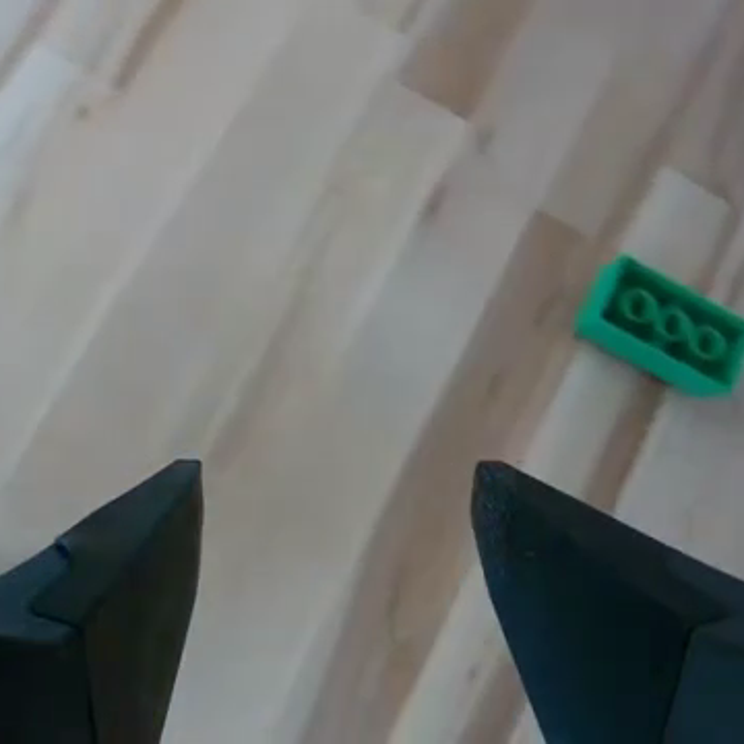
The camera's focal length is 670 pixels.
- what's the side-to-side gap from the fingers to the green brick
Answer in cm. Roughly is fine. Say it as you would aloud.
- right: fourteen centimetres
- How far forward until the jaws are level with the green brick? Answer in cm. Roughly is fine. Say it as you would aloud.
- seventeen centimetres
